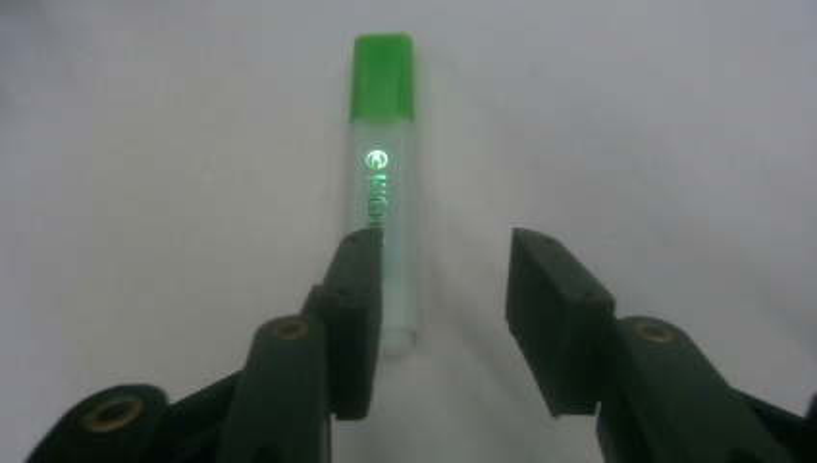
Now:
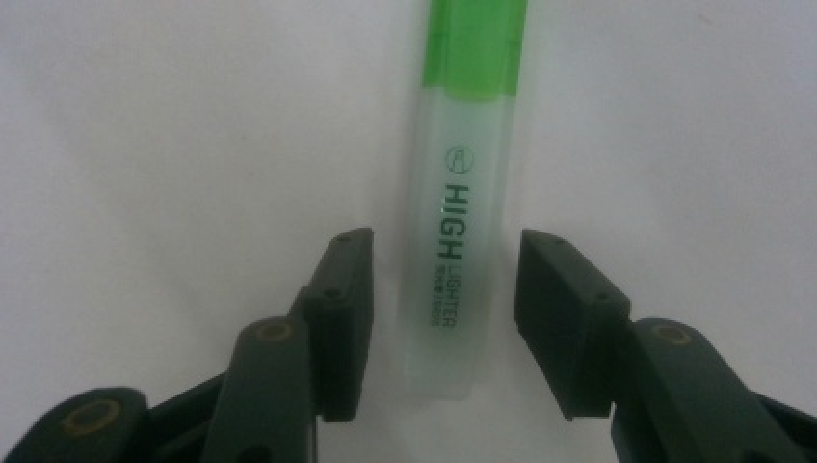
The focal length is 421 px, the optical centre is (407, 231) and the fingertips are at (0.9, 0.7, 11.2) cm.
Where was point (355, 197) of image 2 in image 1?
[310, 211]
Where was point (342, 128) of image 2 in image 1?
[297, 165]
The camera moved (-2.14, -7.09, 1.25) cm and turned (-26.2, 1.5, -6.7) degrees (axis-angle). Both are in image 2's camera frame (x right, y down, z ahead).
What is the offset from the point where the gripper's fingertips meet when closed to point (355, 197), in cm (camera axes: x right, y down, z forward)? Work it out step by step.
In image 1: (310, 211)
Lens distortion: small
Without the rotation = (310, 211) rotated by (26.2, -1.5, 6.7) degrees = (299, -17)
Parallax in y = -17 - 197 = -214 px
Pixels from centre = -17 - 231 = -248 px
Depth = (focal length × move down - pixels from centre × move ahead) / parallax = (421 × (-7.09) - (-248) × 1.25) / (-214) = (-2984.89 - (-310)) / (-214) = -2674.89 / (-214) = 12.5 cm
Right of the camera = (x - centre x) × depth / focal length = (355 - 407) × 12.5 / 421 = -1.5 cm
Down from the camera = (y - centre y) × depth / focal length = (197 - 231) × 12.5 / 421 = -1.0 cm
From the fingertips = (right, down, depth) - fingertips = (-1.5, -1.0, 12.5) - (0.9, 0.7, 11.2) = (-2.4, -1.7, 1.3) cm
Would the fingertips close on that exact spot? no
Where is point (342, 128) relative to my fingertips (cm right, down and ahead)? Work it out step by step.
In image 1: (297, 165)
Lens distortion: small
Without the rotation = (297, 165) rotated by (26.2, -1.5, 6.7) degrees = (283, -84)
Parallax in y = -84 - 128 = -212 px
Pixels from centre = -84 - 231 = -315 px
Depth = (focal length × move down - pixels from centre × move ahead) / parallax = (421 × (-7.09) - (-315) × 1.25) / (-212) = (-2984.89 - (-393.75)) / (-212) = -2591.14 / (-212) = 12.2 cm
Right of the camera = (x - centre x) × depth / focal length = (342 - 407) × 12.2 / 421 = -1.9 cm
Down from the camera = (y - centre y) × depth / focal length = (128 - 231) × 12.2 / 421 = -3.0 cm
From the fingertips = (right, down, depth) - fingertips = (-1.9, -3.0, 12.2) - (0.9, 0.7, 11.2) = (-2.8, -3.7, 1.0) cm
Would the fingertips close on that exact spot? no
